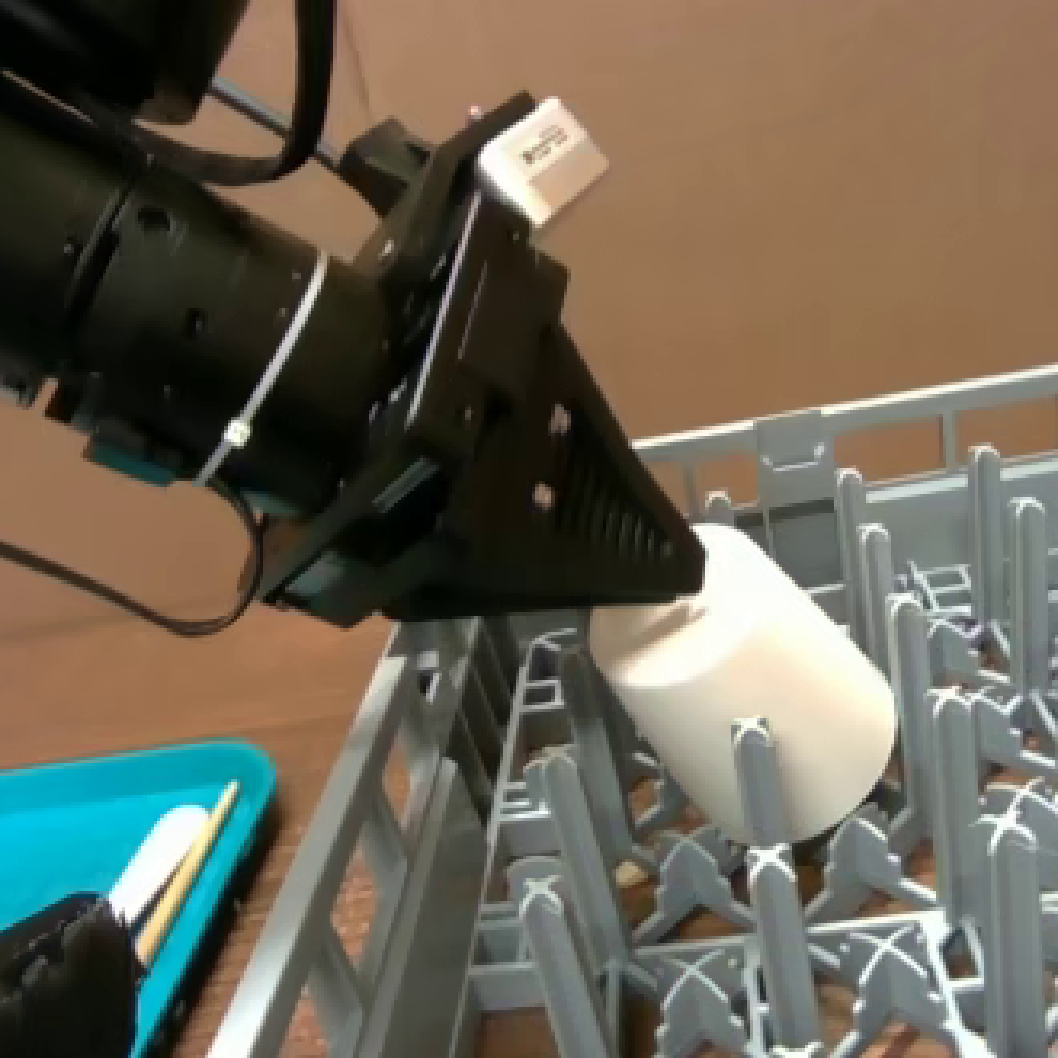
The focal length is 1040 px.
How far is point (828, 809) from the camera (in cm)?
30.8
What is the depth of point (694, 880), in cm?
33.0
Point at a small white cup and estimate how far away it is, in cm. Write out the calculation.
Pixel: (732, 655)
Opposite edges: (665, 759), (833, 619)
Apparent size = √((833 - 665)² + (759 - 619)²) = 219 px
Real size ≈ 6.5 cm
Depth = focal length × real size / apparent size = 1040 × 6.5 / 219 = 30.9 cm
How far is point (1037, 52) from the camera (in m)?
0.508
